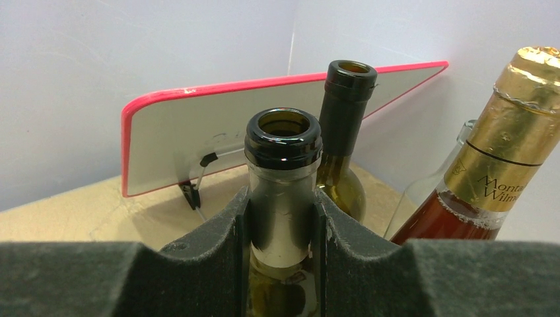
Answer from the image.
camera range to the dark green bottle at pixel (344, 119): 17.6 cm
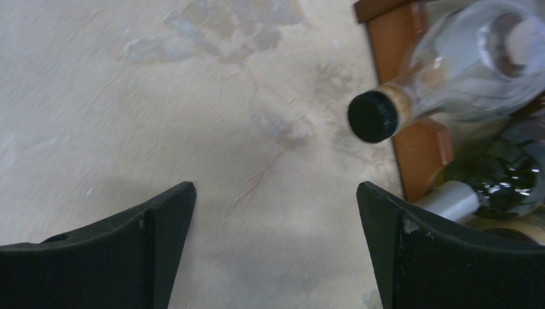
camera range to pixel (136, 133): 14.1 cm
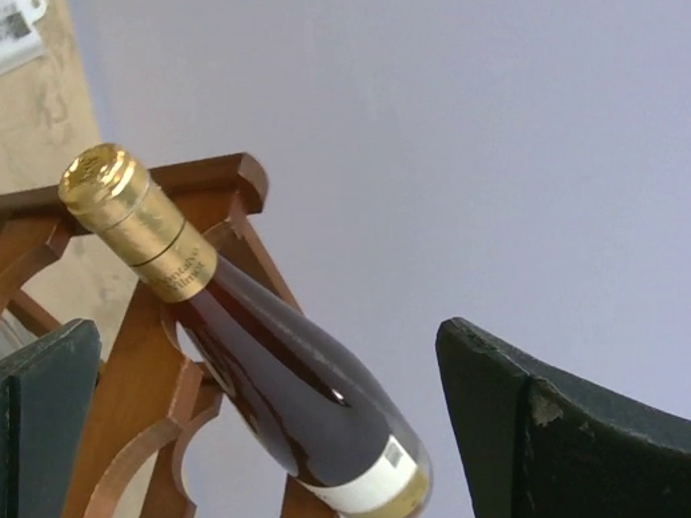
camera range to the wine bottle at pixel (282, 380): 26.1 cm
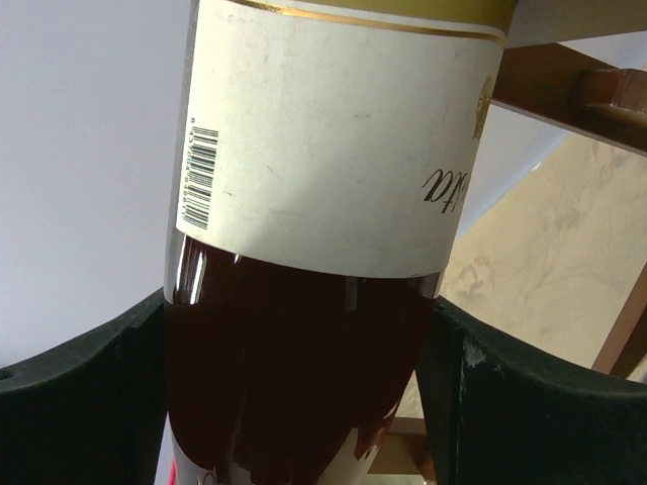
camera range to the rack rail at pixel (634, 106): 19.5 cm
